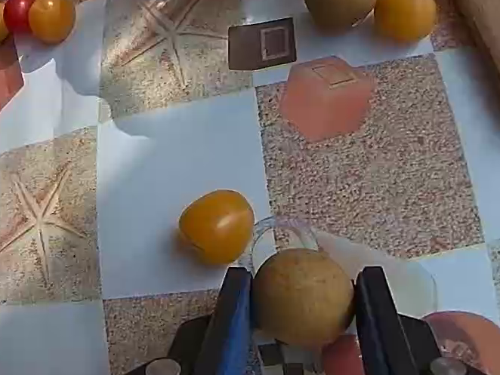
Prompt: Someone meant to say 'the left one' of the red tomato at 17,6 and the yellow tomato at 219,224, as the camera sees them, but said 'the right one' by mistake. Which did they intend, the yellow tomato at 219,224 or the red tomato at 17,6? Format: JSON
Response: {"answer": "the red tomato"}

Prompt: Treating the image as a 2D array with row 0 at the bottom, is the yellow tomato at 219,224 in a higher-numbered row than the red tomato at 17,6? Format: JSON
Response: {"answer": "no"}

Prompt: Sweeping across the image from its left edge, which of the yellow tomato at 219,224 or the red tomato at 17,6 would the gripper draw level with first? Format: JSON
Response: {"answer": "the red tomato"}

